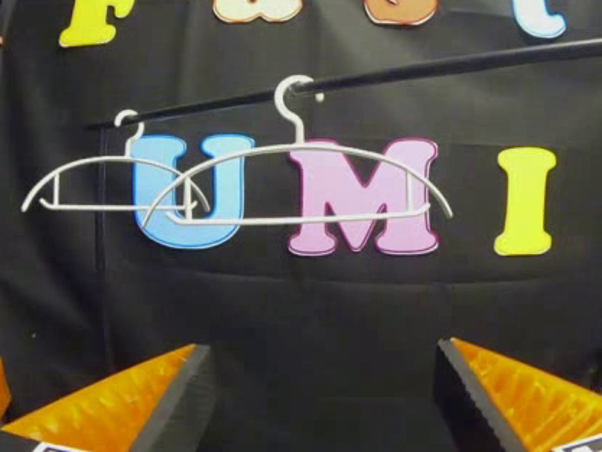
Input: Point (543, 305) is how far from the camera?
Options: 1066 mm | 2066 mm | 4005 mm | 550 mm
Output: 1066 mm
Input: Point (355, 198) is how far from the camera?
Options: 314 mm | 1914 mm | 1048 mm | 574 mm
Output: 1048 mm
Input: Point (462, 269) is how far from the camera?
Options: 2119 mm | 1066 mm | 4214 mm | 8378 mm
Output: 1066 mm
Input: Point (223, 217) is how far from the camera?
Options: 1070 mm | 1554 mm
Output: 1070 mm
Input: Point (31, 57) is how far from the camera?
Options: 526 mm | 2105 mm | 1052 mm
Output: 1052 mm
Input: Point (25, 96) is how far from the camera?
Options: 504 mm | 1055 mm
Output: 1055 mm
